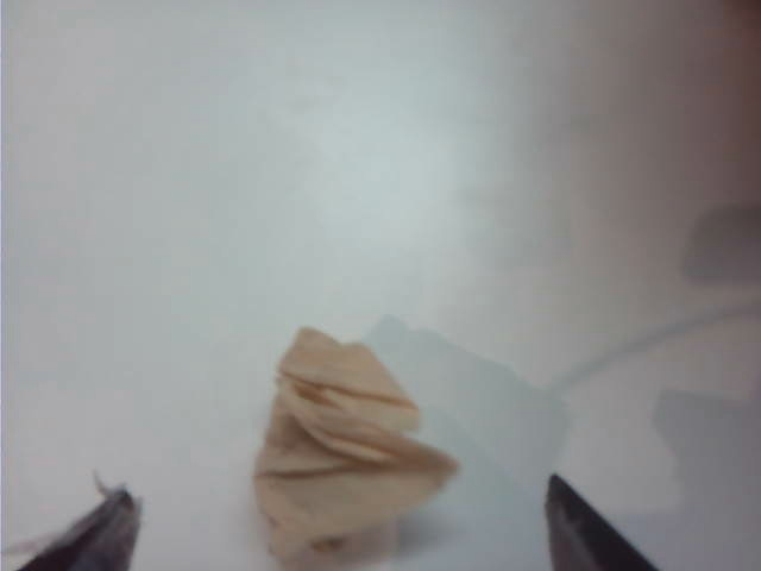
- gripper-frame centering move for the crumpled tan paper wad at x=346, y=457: 2 mm to the left, 20 mm down
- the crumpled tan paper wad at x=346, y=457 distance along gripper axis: 30 mm
